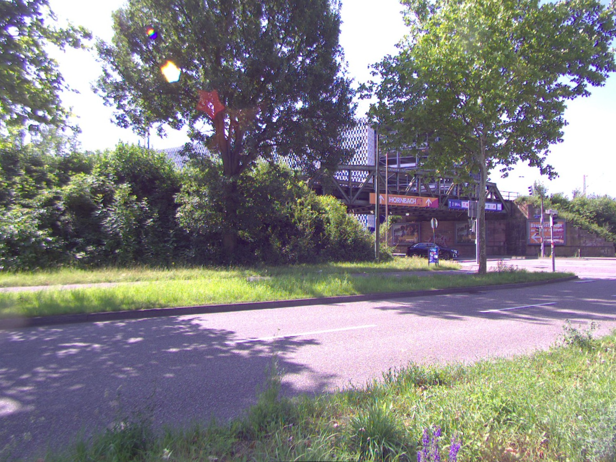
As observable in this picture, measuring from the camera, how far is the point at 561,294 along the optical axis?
10848mm

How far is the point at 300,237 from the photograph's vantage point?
2313 cm

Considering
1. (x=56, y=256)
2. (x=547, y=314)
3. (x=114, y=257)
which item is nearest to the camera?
(x=547, y=314)

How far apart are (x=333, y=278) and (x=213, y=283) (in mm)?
3488

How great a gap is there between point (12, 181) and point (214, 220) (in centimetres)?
1178

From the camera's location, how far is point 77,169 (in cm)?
2387

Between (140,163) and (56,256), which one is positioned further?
(140,163)

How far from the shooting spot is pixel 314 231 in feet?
83.6

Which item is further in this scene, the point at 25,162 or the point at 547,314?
the point at 25,162

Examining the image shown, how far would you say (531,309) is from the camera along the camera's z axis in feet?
27.3

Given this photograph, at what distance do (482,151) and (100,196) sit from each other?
2039 centimetres

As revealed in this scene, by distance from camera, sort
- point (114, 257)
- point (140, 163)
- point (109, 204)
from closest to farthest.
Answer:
point (114, 257)
point (109, 204)
point (140, 163)

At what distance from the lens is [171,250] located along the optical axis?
814 inches

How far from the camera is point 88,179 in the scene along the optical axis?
21.5 metres

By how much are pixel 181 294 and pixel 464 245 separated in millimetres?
45097

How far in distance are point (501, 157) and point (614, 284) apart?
7954 millimetres

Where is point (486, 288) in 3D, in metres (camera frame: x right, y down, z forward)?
(6.17, 1.90, 12.86)

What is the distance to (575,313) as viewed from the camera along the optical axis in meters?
7.82

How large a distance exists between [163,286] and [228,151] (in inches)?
516

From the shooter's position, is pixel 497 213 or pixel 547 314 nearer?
pixel 547 314

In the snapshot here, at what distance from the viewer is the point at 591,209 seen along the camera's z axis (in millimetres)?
43684

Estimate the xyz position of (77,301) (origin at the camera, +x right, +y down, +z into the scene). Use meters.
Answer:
(-4.92, 1.45, 8.25)

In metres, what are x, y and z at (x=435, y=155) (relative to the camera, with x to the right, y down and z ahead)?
(6.47, -3.68, 19.10)
